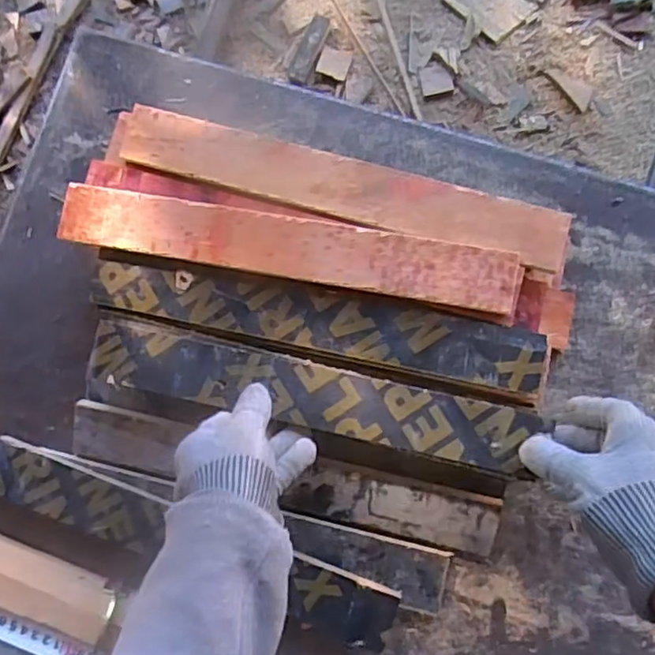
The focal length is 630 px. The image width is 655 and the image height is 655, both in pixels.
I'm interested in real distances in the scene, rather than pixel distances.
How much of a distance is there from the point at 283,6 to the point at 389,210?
303 millimetres

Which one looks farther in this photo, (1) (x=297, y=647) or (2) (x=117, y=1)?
(2) (x=117, y=1)

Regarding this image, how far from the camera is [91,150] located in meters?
0.602

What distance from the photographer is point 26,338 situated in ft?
1.957

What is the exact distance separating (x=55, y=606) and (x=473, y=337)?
40.0cm

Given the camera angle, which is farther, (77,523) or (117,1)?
(117,1)

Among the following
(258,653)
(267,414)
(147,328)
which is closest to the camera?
(258,653)

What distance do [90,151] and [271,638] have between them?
0.467 m

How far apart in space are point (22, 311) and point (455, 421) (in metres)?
0.417

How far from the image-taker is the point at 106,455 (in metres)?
0.560

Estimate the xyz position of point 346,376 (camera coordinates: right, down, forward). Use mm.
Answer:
(15, 39, 498)

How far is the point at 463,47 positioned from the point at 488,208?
230 mm

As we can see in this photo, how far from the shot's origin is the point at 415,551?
525 mm

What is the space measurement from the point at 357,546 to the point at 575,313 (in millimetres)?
275

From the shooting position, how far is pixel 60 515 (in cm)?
54.4

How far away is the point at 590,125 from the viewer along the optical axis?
60.5 cm

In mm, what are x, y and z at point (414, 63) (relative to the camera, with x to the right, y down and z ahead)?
(89, -270, 640)

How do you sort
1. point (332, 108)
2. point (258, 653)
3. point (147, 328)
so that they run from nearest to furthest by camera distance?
point (258, 653), point (147, 328), point (332, 108)

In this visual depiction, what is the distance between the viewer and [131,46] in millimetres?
600

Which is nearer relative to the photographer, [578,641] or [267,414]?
[267,414]

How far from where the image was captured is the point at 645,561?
1.160 feet

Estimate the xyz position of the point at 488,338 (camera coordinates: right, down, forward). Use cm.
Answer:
(12.6, 0.8, 49.0)

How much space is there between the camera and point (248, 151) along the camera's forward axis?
51.4 cm
